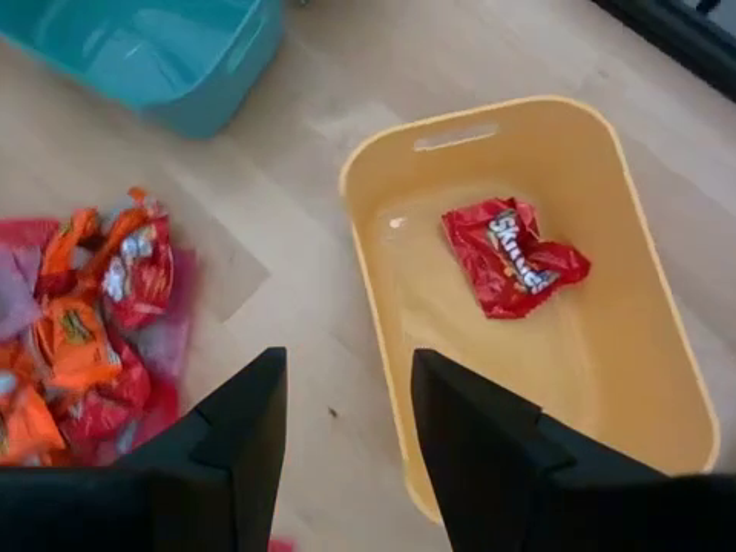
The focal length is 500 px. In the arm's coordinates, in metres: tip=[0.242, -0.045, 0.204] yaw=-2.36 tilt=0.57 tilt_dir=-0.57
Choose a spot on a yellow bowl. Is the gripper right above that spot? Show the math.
Yellow bowl: at (624, 382)
Going straight down, the gripper lands at: (369, 375)
Gap right in the image ≈ 0.142 m
Gap up in the image ≈ -0.004 m
Image right, in the arm's axes = (cos(yaw), sin(yaw)) = (cos(-2.36), sin(-2.36)) = (-0.710, -0.704)
Image up, in the arm's axes = (-sin(yaw), cos(yaw)) = (0.704, -0.710)
Move = gap right × image right + gap up × image up = 0.142 × (-0.710, -0.704) + (-0.004) × (0.704, -0.710) = (-0.104, -0.097) m
Goal = tip + move = (0.242, -0.045) + (-0.104, -0.097) = (0.138, -0.142) m
Length of the move = √((-0.104)² + (-0.097)²) = 0.142 m
Lined up (within 0.02 m)? 0.142 ≥ 0.02, so no
